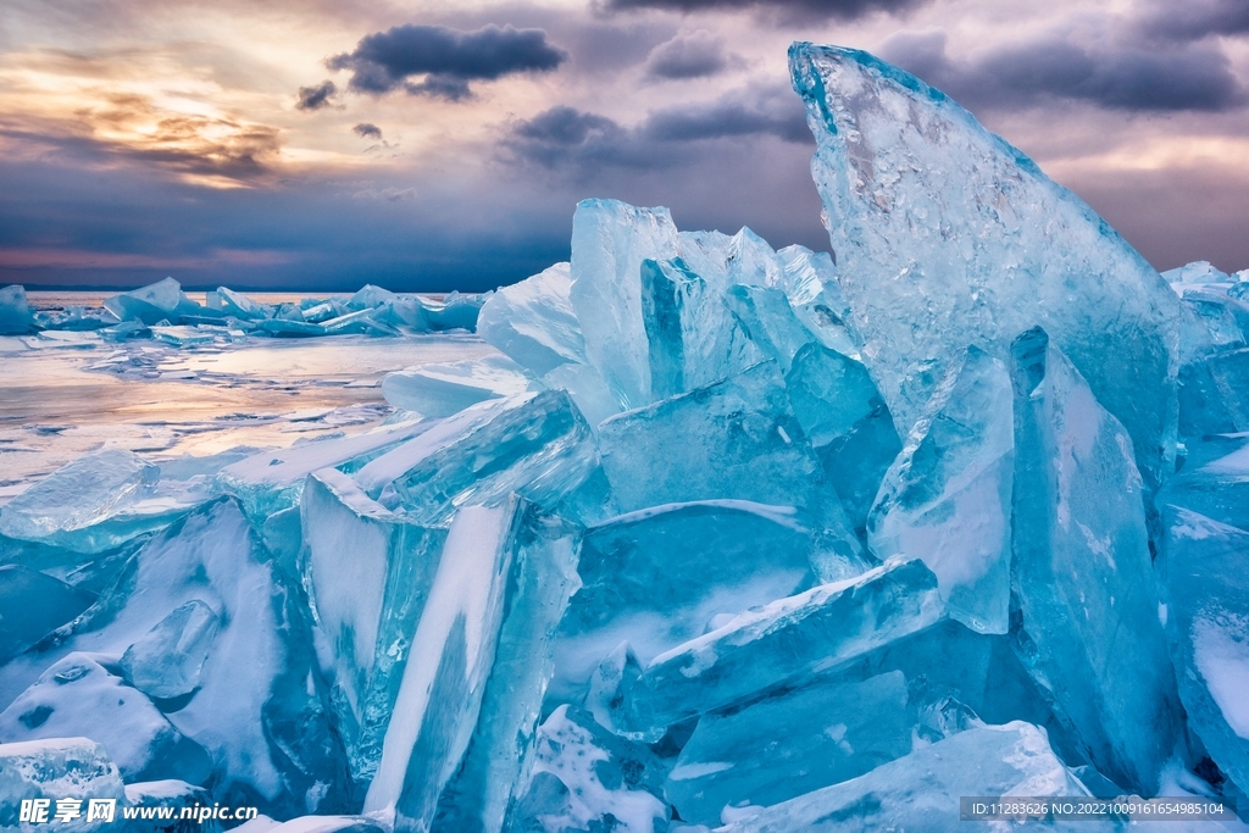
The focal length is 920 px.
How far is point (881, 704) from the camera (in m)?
1.963
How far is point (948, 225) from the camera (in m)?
2.521
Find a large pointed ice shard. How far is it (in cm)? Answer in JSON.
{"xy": [1086, 572], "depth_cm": 195.5}
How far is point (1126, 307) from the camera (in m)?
2.540
